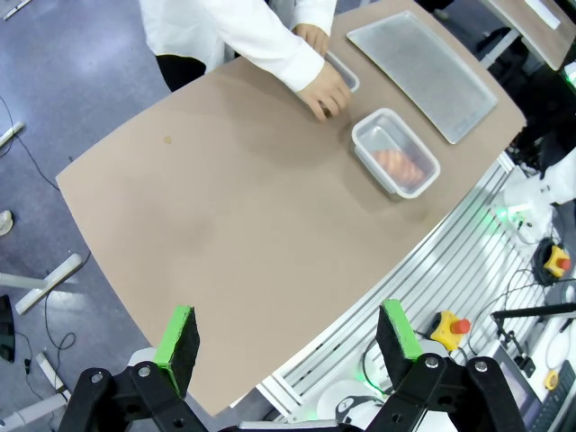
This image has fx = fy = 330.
Give me the depth of the spot at pixel 301,329. No need to be exact.
roughly 586 millimetres

Give me the depth of the spot at pixel 206,80. No need to be exact.
roughly 688 millimetres

Give me the depth of the spot at pixel 189,236. No need to be exact.
roughly 600 millimetres

Give me the depth of the spot at pixel 131,242. No need to be exact.
roughly 582 millimetres

Give me the depth of the spot at pixel 30,46. No need to be exact.
roughly 1554 millimetres

